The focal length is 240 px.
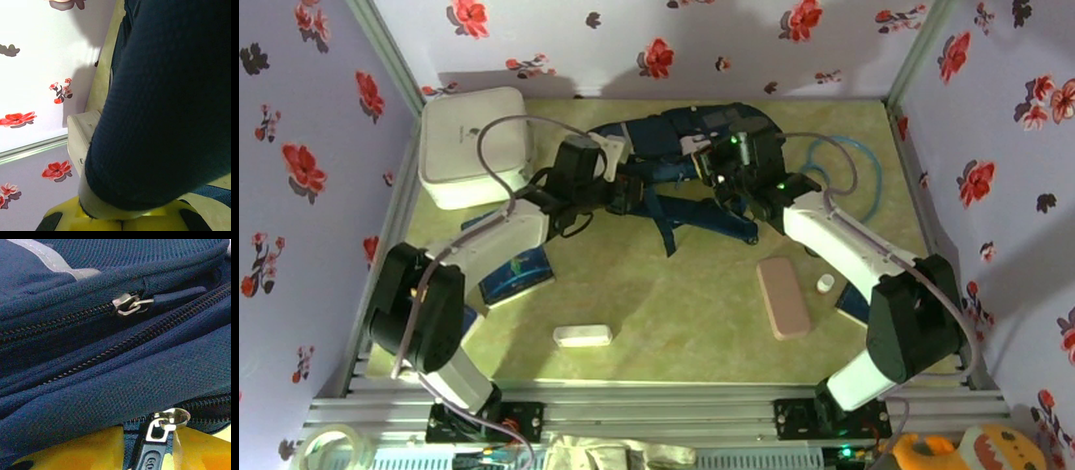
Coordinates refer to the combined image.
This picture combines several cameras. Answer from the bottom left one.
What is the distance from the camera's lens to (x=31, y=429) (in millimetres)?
71

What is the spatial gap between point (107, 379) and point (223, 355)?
0.107 ft

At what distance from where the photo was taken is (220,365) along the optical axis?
0.063 m

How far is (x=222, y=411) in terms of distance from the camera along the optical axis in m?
0.084

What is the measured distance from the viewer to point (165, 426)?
8.1 cm

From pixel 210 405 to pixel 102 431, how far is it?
0.039 meters

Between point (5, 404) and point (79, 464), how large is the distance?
0.093 feet

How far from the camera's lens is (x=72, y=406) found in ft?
0.226

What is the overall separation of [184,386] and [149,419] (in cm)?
2.3

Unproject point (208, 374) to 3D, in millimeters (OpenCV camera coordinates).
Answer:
(25, 5, 63)

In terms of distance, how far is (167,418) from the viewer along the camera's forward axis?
8.1 cm

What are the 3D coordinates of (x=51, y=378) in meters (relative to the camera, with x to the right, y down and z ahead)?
(-0.020, 0.008, 0.079)

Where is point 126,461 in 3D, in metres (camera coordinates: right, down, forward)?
(0.004, 0.041, 0.094)

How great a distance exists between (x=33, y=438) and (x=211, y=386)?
0.052 m

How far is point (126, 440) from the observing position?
0.288 feet

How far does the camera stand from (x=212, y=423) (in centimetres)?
8.8

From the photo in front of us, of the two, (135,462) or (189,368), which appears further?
(135,462)

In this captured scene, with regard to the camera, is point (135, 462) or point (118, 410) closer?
point (118, 410)

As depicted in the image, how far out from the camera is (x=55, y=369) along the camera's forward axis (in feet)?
0.261

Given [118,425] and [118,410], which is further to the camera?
[118,425]
